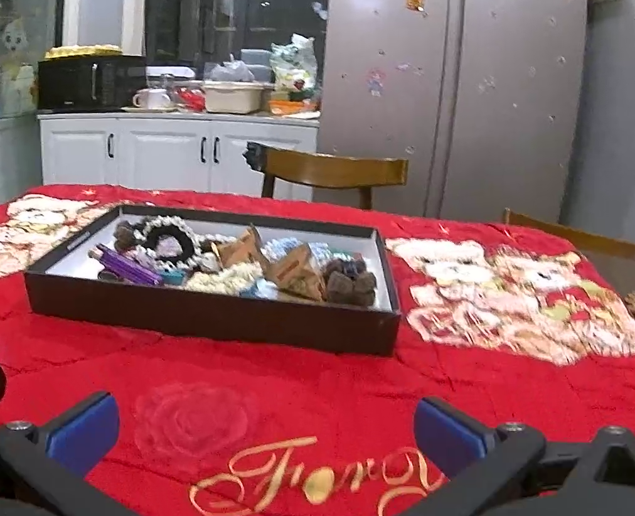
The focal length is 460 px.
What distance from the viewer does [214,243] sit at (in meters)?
0.505

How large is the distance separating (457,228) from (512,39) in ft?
3.488

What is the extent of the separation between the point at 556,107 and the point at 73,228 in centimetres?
153.3

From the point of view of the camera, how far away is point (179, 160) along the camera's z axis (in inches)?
76.55

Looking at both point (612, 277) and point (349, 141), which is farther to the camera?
point (349, 141)

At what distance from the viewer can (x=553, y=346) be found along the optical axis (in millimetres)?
399

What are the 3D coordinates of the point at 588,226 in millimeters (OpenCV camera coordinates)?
(948, -119, 1437)

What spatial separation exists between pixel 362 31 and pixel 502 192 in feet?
2.364

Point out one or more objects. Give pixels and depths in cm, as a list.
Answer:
- shallow black box (214,318): 35.4 cm
- purple comb (135,268): 41.0 cm

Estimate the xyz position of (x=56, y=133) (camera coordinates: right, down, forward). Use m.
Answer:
(-1.230, -0.616, 1.931)

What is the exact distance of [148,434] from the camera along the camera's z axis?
25.2 centimetres

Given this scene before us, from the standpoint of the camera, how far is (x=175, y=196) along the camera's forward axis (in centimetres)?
74.9

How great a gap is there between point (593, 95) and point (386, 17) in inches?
31.08

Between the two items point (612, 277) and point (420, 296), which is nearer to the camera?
point (420, 296)

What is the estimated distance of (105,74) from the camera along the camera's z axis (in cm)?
182.8

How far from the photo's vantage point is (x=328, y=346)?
359mm

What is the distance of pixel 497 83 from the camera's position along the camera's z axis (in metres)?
1.422

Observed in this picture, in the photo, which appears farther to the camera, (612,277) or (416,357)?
(612,277)
